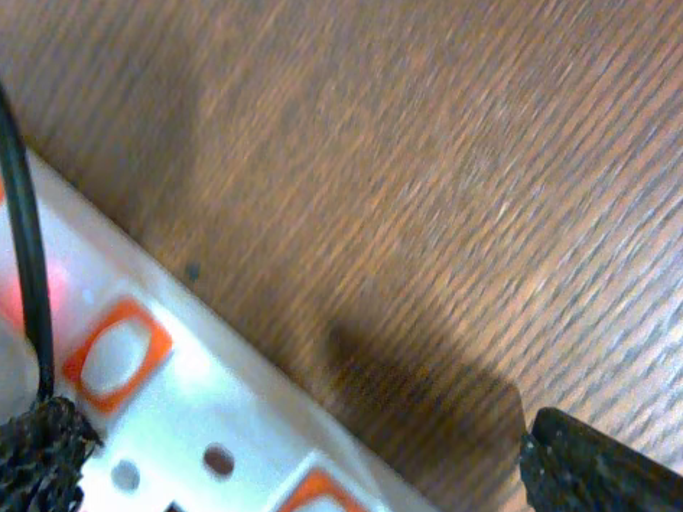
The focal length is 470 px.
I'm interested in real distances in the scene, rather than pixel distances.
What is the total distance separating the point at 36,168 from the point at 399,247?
96 mm

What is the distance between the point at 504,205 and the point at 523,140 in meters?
0.014

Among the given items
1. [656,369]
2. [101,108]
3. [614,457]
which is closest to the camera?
[614,457]

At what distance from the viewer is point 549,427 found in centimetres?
9.0

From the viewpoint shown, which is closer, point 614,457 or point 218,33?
point 614,457

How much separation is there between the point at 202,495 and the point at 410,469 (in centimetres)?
4.8

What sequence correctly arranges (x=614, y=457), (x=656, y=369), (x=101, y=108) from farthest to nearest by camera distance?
(x=101, y=108) → (x=656, y=369) → (x=614, y=457)

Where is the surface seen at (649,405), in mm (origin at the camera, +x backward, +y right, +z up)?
(-102, 64, -31)

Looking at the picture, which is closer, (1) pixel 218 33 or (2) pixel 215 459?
(2) pixel 215 459

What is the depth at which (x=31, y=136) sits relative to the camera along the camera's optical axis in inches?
4.95

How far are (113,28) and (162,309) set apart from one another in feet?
0.259

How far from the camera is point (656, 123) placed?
0.099 metres

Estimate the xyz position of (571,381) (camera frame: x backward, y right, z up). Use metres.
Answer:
(-0.104, 0.049, -0.027)

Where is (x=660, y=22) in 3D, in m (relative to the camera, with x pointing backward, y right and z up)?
(-0.099, 0.064, 0.047)

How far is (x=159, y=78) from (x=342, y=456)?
0.338 ft

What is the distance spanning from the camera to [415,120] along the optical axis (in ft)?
0.353

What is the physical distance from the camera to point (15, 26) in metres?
0.126

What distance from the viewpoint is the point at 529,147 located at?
10.4cm

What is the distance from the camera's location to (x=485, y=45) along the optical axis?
0.343ft

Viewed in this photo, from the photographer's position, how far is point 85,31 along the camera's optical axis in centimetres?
12.2

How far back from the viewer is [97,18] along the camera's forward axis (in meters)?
0.122

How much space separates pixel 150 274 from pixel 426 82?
78 mm
